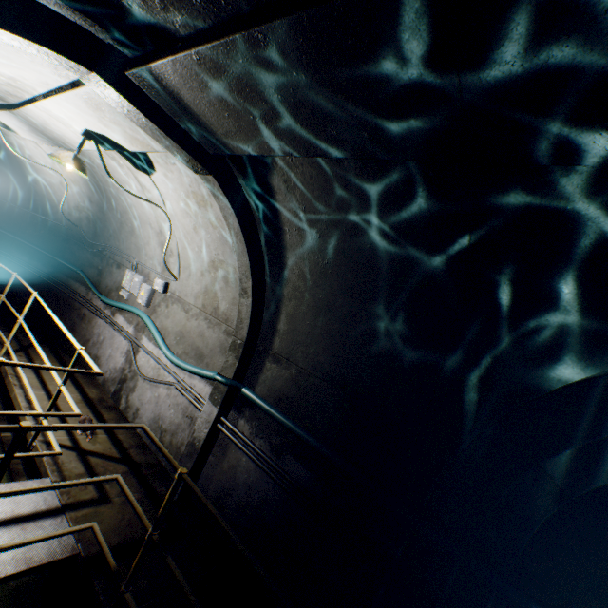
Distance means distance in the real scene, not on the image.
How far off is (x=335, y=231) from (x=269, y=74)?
1378 mm

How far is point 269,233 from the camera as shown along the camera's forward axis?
11.2ft

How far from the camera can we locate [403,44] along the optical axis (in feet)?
3.60

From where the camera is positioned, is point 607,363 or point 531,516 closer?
point 607,363

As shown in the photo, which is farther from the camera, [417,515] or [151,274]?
[151,274]

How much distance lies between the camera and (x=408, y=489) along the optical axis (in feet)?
9.07

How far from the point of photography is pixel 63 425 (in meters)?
2.30

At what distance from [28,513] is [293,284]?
339cm

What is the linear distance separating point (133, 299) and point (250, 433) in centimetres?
407

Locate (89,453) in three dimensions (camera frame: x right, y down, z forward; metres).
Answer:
(-2.81, 1.96, 3.99)

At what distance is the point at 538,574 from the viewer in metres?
2.48

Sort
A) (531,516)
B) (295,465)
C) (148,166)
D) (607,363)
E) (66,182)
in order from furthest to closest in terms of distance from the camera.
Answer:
(66,182) → (148,166) → (295,465) → (531,516) → (607,363)

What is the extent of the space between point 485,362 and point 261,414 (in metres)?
2.61

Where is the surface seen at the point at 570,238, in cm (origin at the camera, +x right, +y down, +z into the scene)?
(142, -35, 162)

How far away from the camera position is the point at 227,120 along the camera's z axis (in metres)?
2.11

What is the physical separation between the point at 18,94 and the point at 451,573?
7.08 m

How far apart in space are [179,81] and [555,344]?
297 cm

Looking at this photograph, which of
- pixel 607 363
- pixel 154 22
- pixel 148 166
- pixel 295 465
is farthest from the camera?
pixel 148 166

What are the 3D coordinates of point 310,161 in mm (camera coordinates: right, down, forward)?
(47, -1077, 2291)

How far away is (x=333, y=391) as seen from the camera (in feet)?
11.0

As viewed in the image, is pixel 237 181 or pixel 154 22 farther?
pixel 237 181

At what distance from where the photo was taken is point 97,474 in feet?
12.2

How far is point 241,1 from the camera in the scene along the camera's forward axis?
1.34 meters
